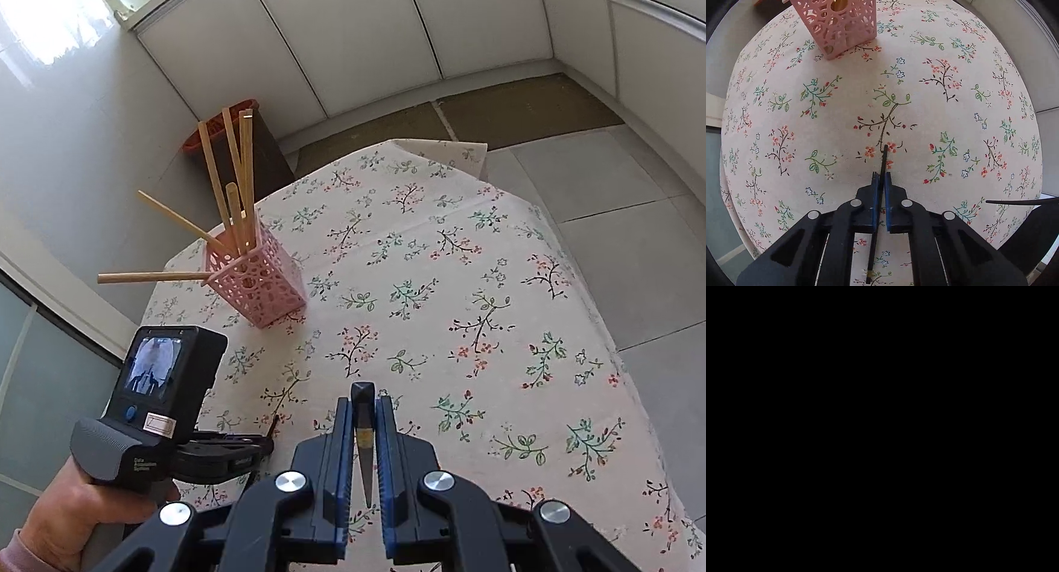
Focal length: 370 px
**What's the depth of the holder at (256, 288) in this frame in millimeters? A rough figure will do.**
Seen from the camera, the holder at (256, 288) lies at a depth of 384 mm.

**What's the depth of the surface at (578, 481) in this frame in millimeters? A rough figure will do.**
Seen from the camera, the surface at (578, 481) lies at a depth of 199 mm.

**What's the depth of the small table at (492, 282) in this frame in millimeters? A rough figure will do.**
Seen from the camera, the small table at (492, 282) lies at a depth of 333 mm.

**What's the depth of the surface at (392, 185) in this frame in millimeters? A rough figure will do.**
Seen from the camera, the surface at (392, 185) lies at a depth of 482 mm.

